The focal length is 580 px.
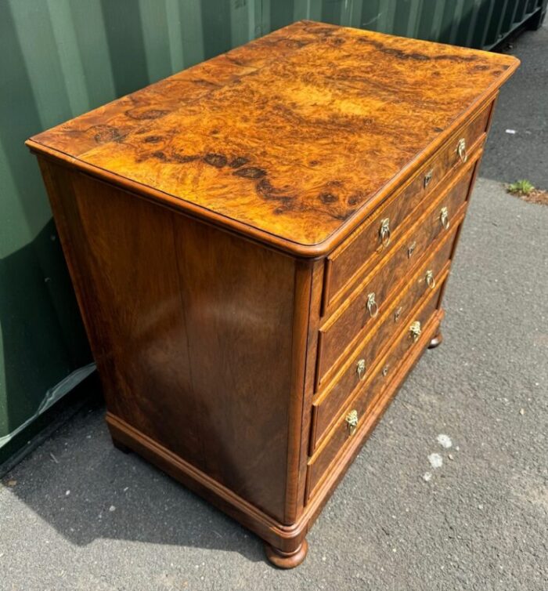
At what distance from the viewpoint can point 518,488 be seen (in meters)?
2.08

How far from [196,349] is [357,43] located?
4.07 feet

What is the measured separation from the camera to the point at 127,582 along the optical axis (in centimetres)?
180

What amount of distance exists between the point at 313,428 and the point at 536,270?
2083 mm

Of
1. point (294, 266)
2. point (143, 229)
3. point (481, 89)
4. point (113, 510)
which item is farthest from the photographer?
point (113, 510)

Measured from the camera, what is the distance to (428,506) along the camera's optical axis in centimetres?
203

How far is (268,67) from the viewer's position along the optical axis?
72.1 inches

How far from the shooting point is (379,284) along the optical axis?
5.21ft

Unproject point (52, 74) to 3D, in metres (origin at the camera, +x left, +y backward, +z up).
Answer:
(0.65, -1.69, 0.65)

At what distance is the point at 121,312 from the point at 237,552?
88 centimetres

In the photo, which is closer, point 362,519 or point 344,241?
point 344,241

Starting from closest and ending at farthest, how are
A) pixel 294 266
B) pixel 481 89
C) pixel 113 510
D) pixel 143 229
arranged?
pixel 294 266, pixel 143 229, pixel 481 89, pixel 113 510

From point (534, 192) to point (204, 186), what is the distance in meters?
3.11

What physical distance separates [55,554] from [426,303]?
156 centimetres

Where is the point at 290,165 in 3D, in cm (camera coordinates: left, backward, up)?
(-4, -132, 30)

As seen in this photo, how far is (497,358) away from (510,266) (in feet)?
2.47

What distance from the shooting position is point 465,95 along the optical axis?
1650mm

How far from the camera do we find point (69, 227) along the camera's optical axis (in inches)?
60.9

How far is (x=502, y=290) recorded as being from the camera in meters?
2.96

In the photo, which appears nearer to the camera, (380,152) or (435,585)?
(380,152)

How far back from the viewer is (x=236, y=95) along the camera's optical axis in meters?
1.64

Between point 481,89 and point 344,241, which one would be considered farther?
point 481,89

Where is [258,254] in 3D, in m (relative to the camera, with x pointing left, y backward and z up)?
(0.03, -1.19, 0.08)
